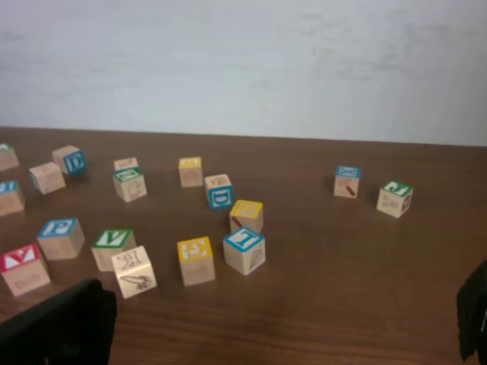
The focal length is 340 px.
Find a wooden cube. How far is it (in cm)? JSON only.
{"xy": [24, 270], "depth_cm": 31.0}
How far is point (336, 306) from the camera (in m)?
0.303
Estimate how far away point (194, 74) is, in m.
0.602
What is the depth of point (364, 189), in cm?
47.9
